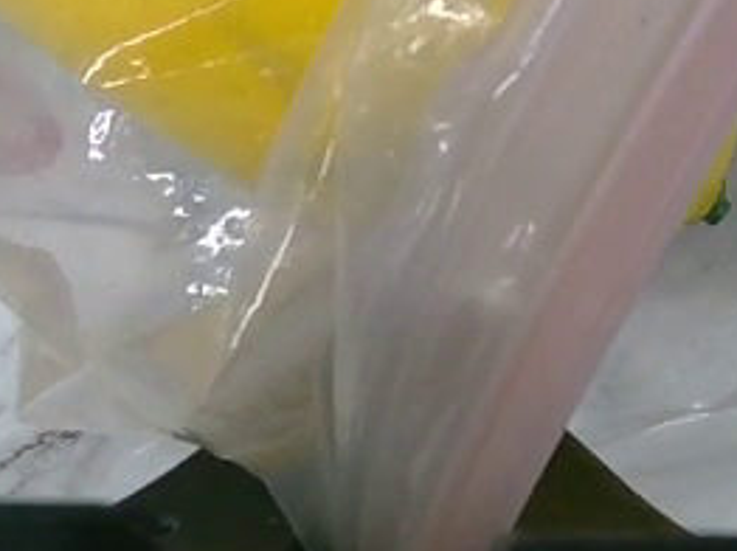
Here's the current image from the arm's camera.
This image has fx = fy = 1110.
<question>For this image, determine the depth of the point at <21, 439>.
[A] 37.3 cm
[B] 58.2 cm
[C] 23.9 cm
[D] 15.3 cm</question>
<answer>[C]</answer>
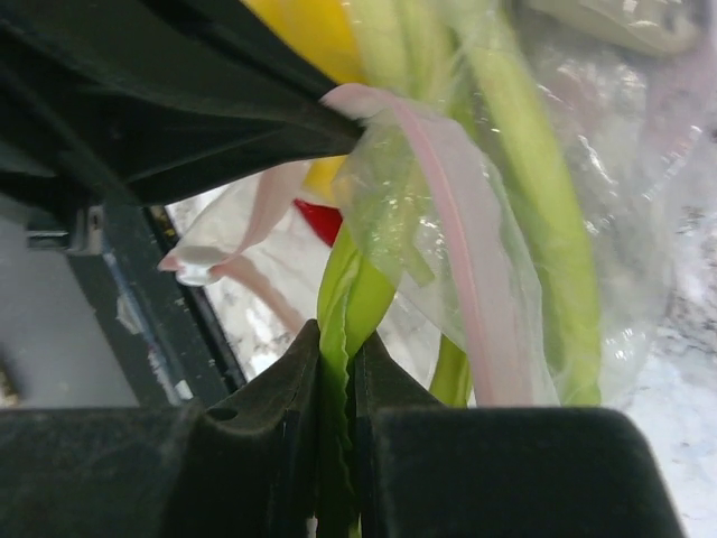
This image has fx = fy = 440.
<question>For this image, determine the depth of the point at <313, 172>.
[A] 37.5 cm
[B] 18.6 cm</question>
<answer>[B]</answer>
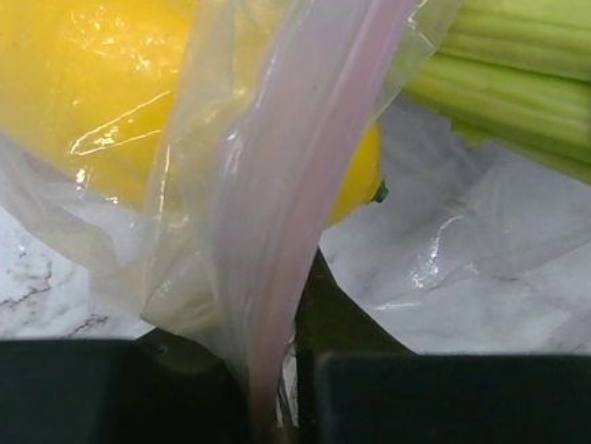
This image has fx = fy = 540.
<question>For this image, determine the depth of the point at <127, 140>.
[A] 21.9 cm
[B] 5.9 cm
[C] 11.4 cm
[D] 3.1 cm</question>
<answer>[C]</answer>
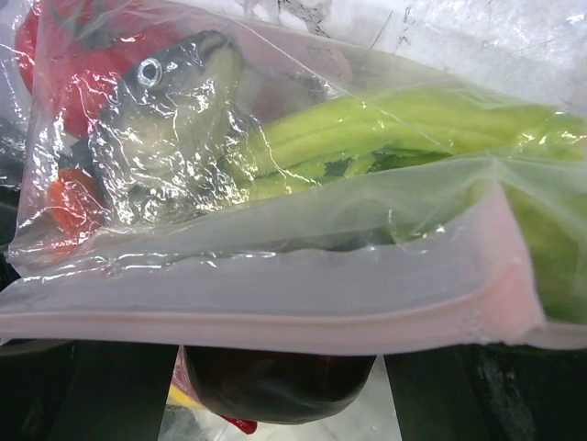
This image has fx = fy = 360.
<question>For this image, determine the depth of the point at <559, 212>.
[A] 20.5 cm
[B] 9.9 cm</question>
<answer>[B]</answer>
